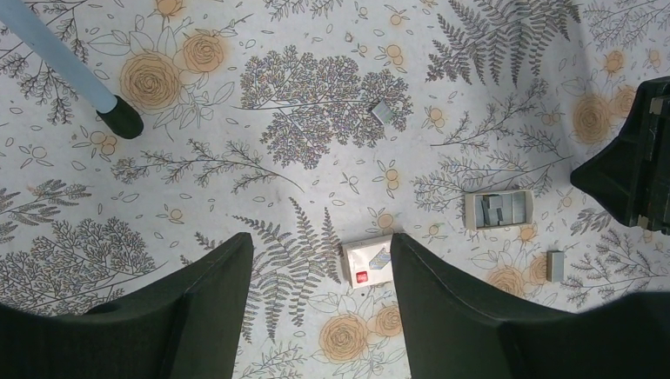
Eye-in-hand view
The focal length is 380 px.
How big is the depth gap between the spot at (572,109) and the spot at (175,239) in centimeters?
Around 6.9cm

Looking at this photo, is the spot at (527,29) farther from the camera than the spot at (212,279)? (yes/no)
Yes

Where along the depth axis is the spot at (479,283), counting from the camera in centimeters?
Around 9.1cm

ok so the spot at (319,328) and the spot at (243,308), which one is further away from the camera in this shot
The spot at (319,328)

